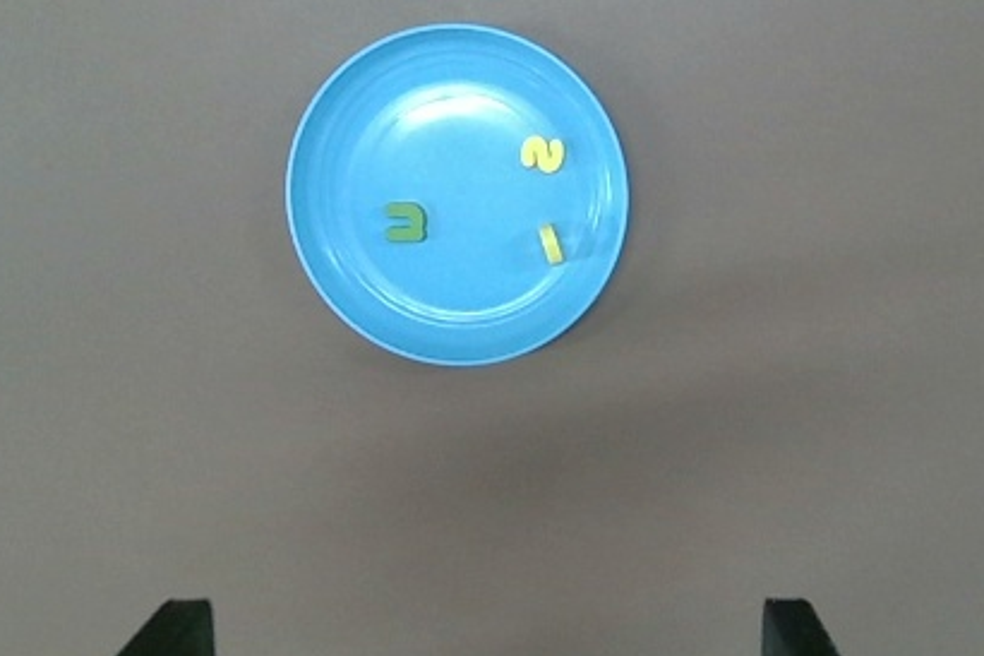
Vertical direction from the gripper's centerline to the blue plate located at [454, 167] in wrist view: Up
the blue plate left/right of gripper: Left
the blue plate forward distance from tips along the gripper's pointing direction: 0.397 metres
